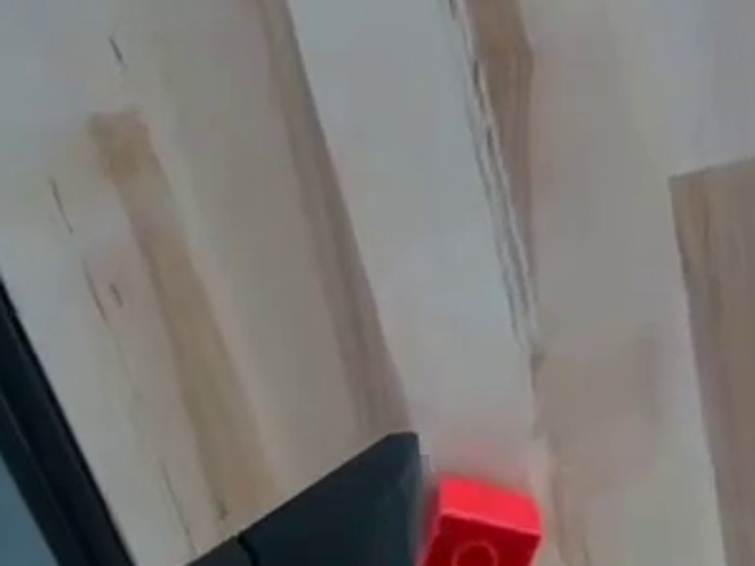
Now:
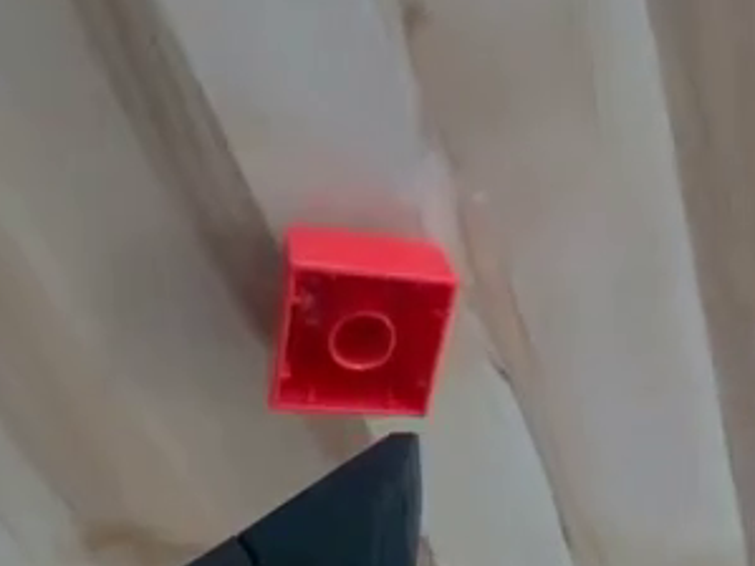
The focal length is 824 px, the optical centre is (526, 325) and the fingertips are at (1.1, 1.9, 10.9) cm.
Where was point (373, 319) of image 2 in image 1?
[484, 548]
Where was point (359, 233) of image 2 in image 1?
[485, 489]
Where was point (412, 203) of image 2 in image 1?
[523, 470]
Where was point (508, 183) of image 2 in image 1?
[589, 460]
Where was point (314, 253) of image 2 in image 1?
[454, 504]
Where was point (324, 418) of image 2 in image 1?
out of view
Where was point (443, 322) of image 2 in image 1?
[530, 557]
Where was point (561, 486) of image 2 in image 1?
out of view
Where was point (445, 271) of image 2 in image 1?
[535, 525]
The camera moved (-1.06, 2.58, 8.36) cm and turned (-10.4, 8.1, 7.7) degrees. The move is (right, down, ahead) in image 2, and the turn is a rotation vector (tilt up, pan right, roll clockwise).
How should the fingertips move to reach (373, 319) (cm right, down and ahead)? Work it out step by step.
In image 1: (484, 548)
Lens distortion: small
Without the rotation = (484, 548) rotated by (10.4, -8.1, -7.7) degrees = (389, 407)
Shift in y = 407 − 319 = 88 px
Pixels from centre = 407 − 325 = 82 px
Depth = (focal length × move down − pixels from centre × move ahead) ÷ shift = (824 × 2.58 − 82 × 8.36) ÷ 88 = (2125.92 − 685.52) ÷ 88 = 1440.4 ÷ 88 = 16.4 cm
Right of the camera = (x − centre x) × depth ÷ focal length = (373 − 526) × 16.4 ÷ 824 = -3.0 cm
Down from the camera = (y − centre y) × depth ÷ focal length = (319 − 325) × 16.4 ÷ 824 = -0.1 cm
From the fingertips = (right, down, depth) − fingertips = (-3.0, -0.1, 16.4) − (1.1, 1.9, 10.9) = (-4.1, -2.0, 5.5) cm
If I closed now, would that point be between the fingertips? no
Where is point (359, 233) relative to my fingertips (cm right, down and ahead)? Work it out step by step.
In image 1: (485, 489)
Lens distortion: small
Without the rotation = (485, 489) rotated by (10.4, -8.1, -7.7) degrees = (381, 351)
Shift in y = 351 − 233 = 118 px
Pixels from centre = 351 − 325 = 26 px
Depth = (focal length × move down − pixels from centre × move ahead) ÷ shift = (824 × 2.58 − 26 × 8.36) ÷ 118 = (2125.92 − 217.36) ÷ 118 = 1908.56 ÷ 118 = 16.2 cm
Right of the camera = (x − centre x) × depth ÷ focal length = (359 − 526) × 16.2 ÷ 824 = -3.3 cm
Down from the camera = (y − centre y) × depth ÷ focal length = (233 − 325) × 16.2 ÷ 824 = -1.8 cm
From the fingertips = (right, down, depth) − fingertips = (-3.3, -1.8, 16.2) − (1.1, 1.9, 10.9) = (-4.4, -3.7, 5.3) cm
If I closed now, would that point be between the fingertips? no
